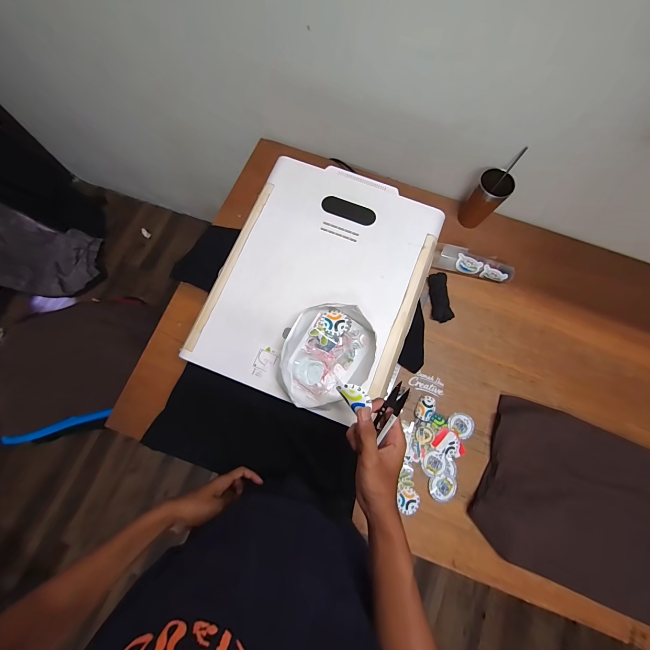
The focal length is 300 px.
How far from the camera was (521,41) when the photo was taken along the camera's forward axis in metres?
0.689

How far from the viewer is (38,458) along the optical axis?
1.348 m

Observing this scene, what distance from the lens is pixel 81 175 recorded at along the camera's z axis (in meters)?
1.745

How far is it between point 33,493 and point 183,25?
219.4 centimetres

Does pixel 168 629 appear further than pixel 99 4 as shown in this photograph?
No

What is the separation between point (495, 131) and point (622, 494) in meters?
0.927

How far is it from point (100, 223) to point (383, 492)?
2.077m

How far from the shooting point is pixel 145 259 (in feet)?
5.507

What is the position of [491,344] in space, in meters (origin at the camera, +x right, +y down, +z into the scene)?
(0.426, 0.050, 0.772)

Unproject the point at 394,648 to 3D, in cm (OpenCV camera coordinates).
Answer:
(8.0, 37.4, 34.9)

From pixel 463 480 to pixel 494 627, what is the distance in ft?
3.846

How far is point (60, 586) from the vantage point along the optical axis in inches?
14.59

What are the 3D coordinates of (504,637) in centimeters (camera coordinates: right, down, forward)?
(76.2, 132.6, 128.0)

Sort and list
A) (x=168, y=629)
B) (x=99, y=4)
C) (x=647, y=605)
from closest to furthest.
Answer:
(x=168, y=629)
(x=647, y=605)
(x=99, y=4)

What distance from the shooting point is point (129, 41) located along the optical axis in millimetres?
1305

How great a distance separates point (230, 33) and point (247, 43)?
0.086 metres

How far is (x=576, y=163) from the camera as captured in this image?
74.1 cm

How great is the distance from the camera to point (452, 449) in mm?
706

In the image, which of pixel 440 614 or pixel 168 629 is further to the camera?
pixel 440 614

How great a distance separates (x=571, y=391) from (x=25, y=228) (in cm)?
232.7

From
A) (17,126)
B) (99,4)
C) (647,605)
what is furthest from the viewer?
(17,126)

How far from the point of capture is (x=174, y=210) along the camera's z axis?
1744 millimetres

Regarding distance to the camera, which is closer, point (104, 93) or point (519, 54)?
point (519, 54)
